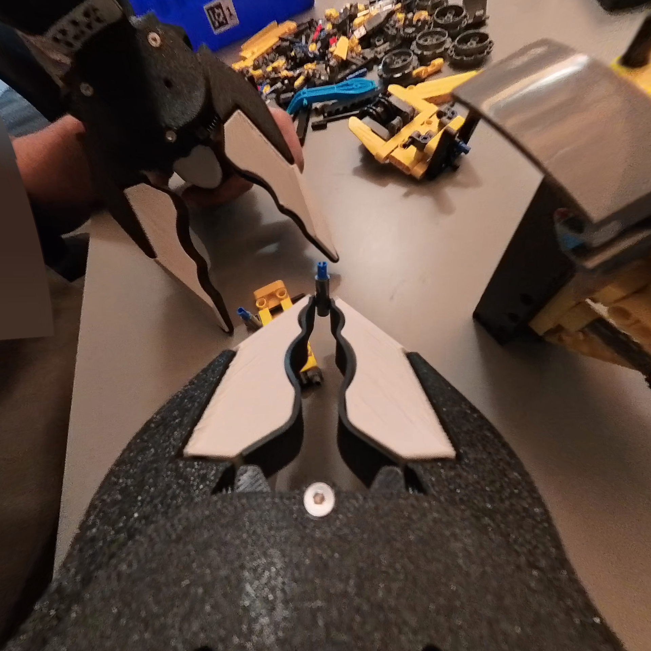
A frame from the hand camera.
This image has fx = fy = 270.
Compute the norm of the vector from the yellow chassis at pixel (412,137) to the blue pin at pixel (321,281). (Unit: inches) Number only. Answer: 5.9
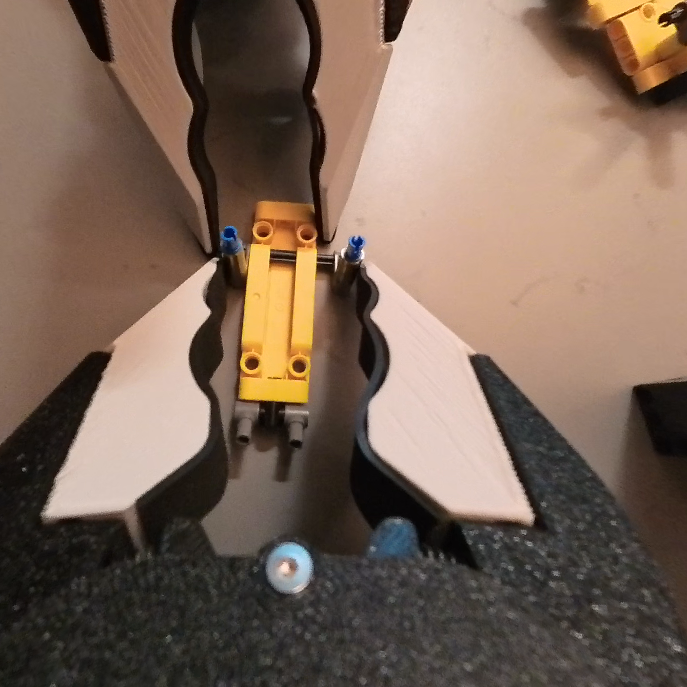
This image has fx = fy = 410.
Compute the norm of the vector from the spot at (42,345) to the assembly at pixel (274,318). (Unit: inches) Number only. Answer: 3.3
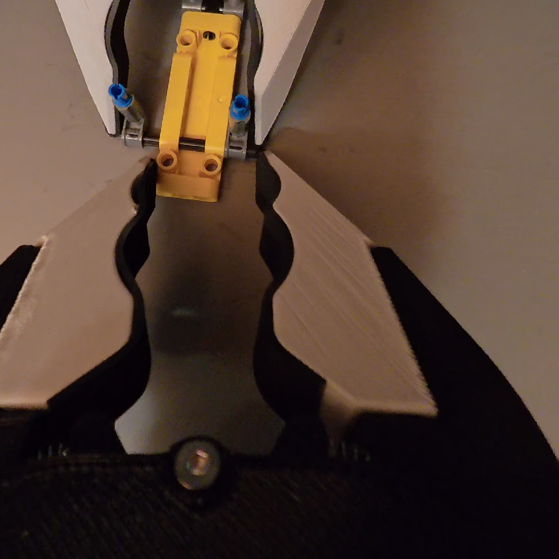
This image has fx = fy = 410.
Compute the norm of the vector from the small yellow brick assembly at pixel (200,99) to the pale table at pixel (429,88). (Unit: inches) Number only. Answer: 3.5
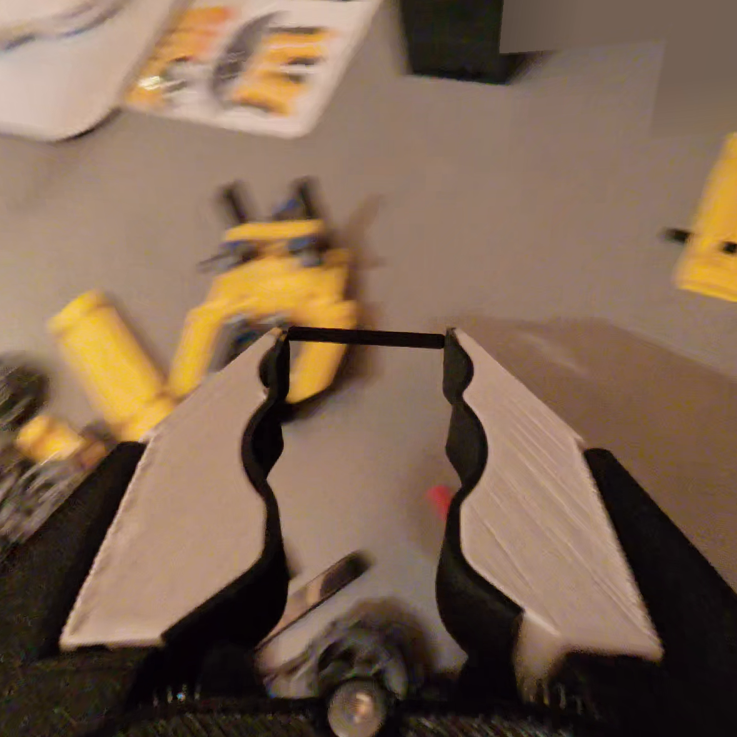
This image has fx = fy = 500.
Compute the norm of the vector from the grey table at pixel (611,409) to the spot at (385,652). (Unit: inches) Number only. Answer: 4.6
